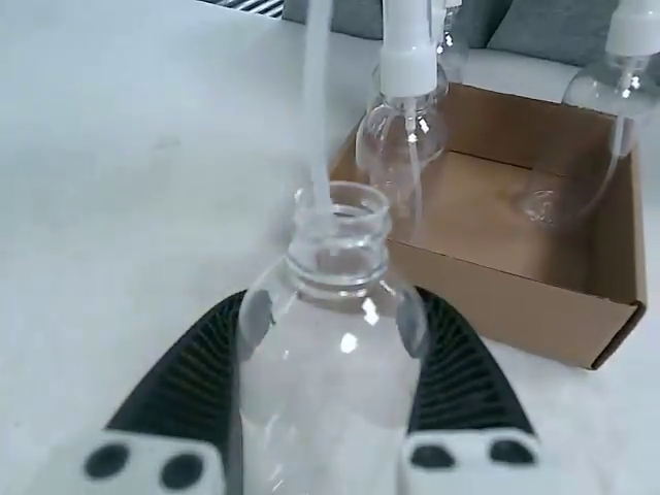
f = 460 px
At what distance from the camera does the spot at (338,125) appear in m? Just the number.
0.441
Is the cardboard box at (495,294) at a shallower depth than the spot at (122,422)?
no
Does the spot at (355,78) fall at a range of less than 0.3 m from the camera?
no
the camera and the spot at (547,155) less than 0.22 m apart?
no
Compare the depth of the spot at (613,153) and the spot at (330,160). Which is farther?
spot at (330,160)
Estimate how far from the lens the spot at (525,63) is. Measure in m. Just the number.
0.427
